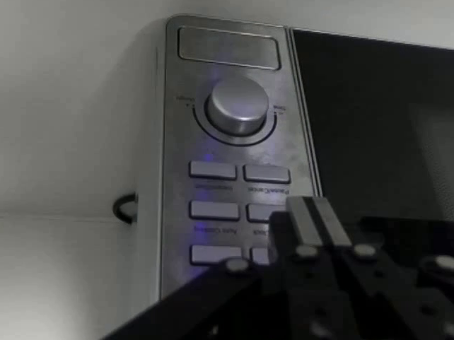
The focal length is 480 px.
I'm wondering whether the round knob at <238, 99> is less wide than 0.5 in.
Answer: No.
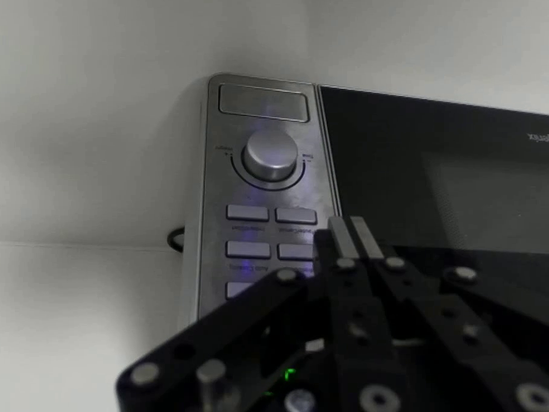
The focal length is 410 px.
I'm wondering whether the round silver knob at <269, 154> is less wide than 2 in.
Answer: Yes.
